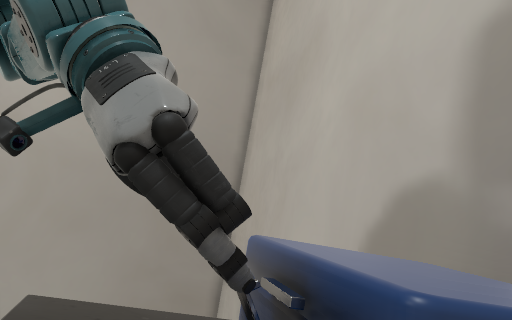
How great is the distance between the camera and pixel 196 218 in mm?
226

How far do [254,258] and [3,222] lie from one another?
1301 mm

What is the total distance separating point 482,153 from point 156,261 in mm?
1211

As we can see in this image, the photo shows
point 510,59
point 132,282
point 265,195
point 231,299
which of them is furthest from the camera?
point 132,282

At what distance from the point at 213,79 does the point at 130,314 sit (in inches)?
49.30

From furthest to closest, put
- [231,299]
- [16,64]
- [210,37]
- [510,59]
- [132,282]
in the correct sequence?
[210,37] → [132,282] → [231,299] → [16,64] → [510,59]

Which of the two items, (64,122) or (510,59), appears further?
(64,122)

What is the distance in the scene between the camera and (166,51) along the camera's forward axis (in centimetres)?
157.0

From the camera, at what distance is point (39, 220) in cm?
144.9

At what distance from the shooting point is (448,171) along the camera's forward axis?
0.529 metres

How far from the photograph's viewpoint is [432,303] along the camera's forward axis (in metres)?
0.161

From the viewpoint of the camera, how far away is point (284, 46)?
1380mm

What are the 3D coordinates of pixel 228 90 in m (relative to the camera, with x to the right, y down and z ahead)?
(-0.091, -0.229, 1.610)

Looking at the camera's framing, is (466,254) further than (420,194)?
No

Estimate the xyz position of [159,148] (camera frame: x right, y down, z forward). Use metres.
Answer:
(-0.046, -0.005, 0.232)

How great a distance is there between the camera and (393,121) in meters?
0.672

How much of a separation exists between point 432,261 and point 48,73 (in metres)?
0.431

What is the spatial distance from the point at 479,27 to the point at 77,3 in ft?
1.353

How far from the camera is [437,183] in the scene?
544 millimetres

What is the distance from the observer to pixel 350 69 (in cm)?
86.2

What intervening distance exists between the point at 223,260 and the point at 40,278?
138.9 centimetres

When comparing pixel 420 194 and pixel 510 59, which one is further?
pixel 420 194

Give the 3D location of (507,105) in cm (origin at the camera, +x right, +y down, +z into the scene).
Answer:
(23.7, -5.1, 46.1)
